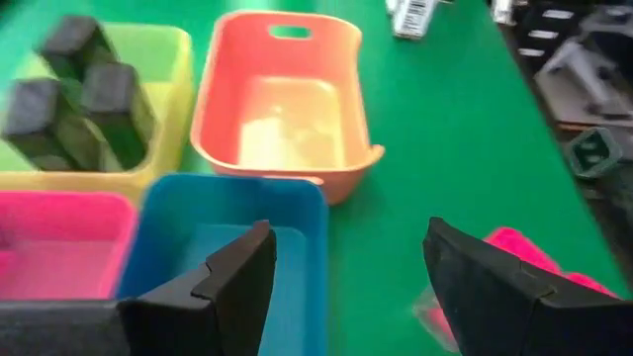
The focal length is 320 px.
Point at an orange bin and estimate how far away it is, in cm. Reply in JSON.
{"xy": [280, 127], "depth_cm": 35.5}
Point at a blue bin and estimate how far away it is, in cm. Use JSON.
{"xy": [203, 209], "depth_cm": 26.4}
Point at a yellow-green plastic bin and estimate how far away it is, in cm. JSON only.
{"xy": [152, 47], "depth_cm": 34.1}
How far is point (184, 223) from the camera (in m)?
0.270
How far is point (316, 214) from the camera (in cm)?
24.5
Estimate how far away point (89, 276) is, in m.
0.247
